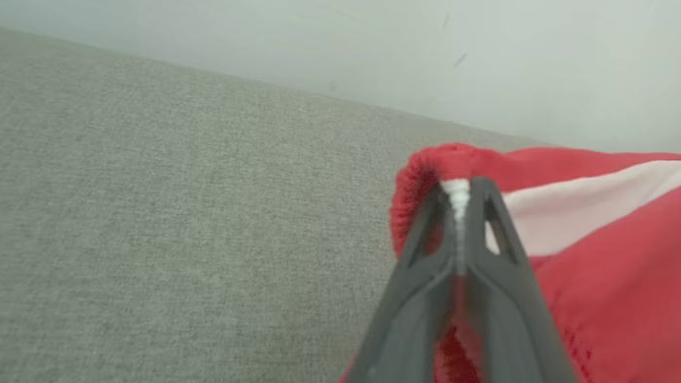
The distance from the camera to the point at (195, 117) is 0.28 m.
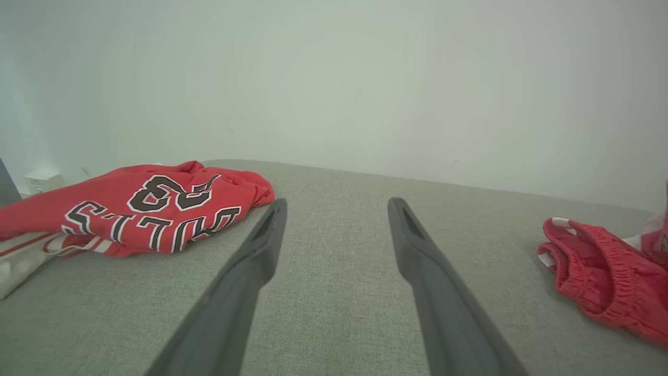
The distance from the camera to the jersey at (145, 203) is 0.27 m.
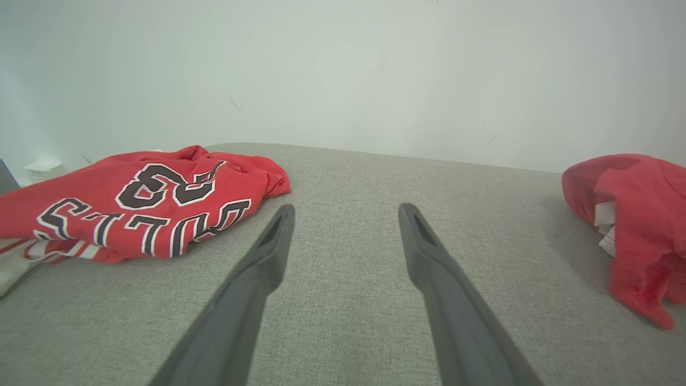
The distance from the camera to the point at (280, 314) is 0.19 m.
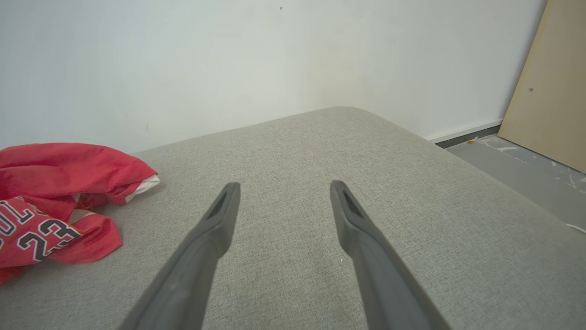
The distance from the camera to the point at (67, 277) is 0.19 m.
